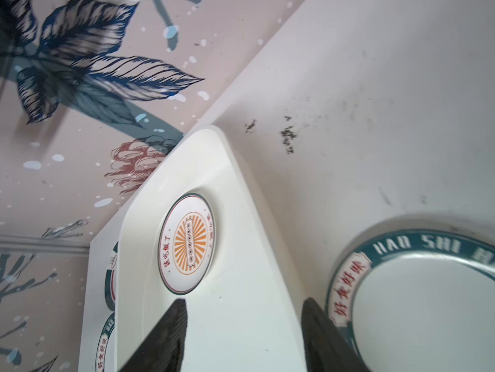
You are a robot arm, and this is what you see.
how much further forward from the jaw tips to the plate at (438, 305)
6.2 centimetres
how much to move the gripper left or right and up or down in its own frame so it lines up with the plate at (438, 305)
17.6 centimetres to the right and 8.7 centimetres down
